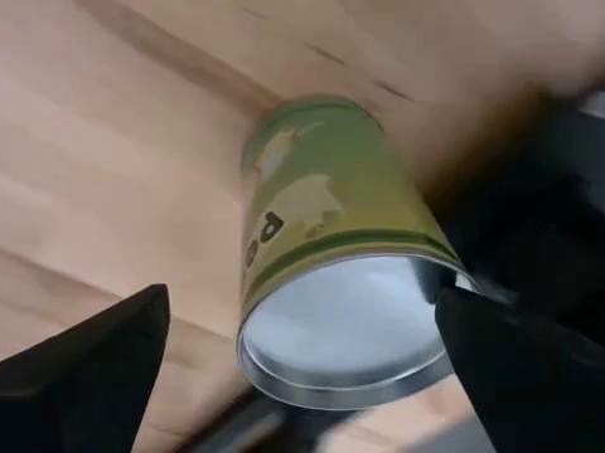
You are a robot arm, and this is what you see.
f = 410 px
Input: Compute the depth of the yellow-green can at pixel [330, 239] in camera coordinates. [mm] Leave out the unit.
Output: 98
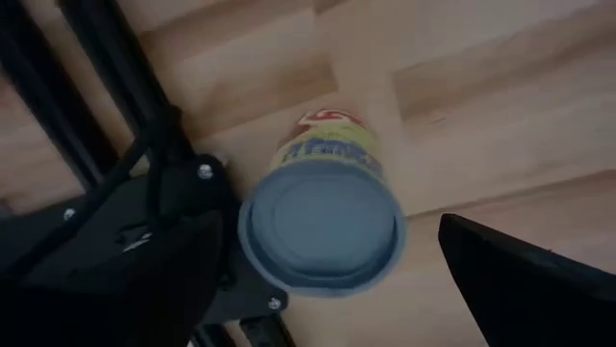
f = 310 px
Input: Compute the depth of the yellow-green can at pixel [322, 226] in camera coordinates. [mm] Leave out the unit.
Output: 127
